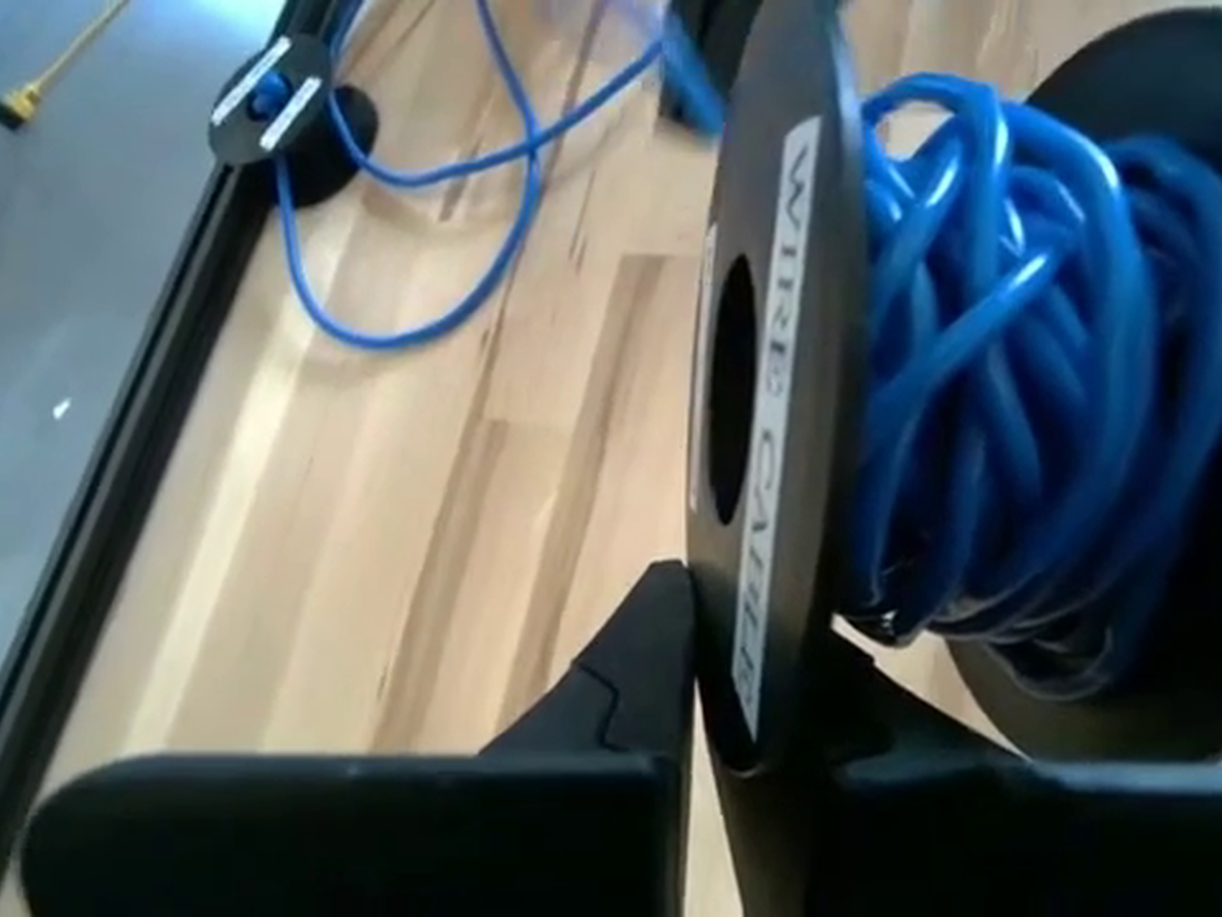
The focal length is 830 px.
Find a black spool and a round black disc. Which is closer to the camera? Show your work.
Black spool: pixel (291, 131), depth ~ 35.0 cm
Round black disc: pixel (1207, 77), depth ~ 8.1 cm
Compare the depths: 8.1 < 35.0
Answer: round black disc
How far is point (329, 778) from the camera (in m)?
0.036
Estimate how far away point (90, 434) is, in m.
1.720
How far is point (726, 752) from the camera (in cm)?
8.6
